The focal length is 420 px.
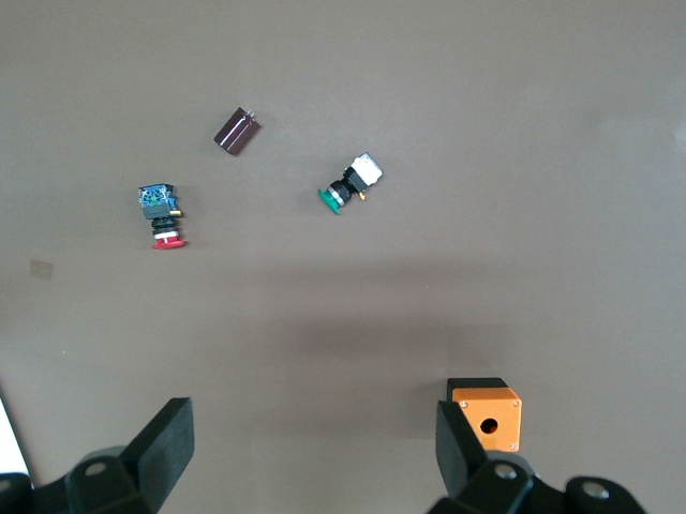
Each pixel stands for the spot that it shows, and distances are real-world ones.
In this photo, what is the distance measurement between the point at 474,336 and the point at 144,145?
0.49 m

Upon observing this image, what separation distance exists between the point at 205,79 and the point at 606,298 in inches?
23.13

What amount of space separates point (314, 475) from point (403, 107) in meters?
0.52

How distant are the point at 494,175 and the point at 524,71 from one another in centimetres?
12.9

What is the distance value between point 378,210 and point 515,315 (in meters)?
0.23

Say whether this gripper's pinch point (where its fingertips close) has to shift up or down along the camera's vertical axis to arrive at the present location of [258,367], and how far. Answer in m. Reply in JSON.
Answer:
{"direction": "down", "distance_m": 0.089}

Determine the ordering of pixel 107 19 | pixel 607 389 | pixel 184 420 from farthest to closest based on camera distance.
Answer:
pixel 607 389, pixel 107 19, pixel 184 420

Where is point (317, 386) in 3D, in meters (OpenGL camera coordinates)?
(-0.038, -0.175, -0.568)

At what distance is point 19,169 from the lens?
0.52m

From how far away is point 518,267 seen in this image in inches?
21.29

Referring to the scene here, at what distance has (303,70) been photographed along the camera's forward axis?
1.651 feet

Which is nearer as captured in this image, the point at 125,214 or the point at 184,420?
the point at 184,420

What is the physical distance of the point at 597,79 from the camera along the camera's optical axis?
50.4cm

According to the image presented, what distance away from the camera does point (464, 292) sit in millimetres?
547

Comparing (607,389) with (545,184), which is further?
(607,389)

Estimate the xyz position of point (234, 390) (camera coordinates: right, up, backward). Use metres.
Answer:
(-0.154, -0.181, -0.569)

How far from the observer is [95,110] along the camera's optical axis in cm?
51.3

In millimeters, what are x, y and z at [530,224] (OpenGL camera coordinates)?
(237, 44, -532)

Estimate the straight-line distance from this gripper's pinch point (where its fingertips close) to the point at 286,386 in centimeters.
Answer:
42.6

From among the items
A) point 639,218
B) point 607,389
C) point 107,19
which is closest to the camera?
point 107,19

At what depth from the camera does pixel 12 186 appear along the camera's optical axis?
0.53 meters

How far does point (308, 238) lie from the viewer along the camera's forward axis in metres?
0.54

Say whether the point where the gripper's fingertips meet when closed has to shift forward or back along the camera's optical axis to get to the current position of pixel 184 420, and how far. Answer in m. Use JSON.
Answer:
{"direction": "back", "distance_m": 0.021}

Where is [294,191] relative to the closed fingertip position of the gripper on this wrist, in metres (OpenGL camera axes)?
(-0.055, 0.145, -0.363)

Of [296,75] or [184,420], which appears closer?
[184,420]

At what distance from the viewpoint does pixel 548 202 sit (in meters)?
0.53

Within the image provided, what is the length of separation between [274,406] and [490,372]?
0.982 ft
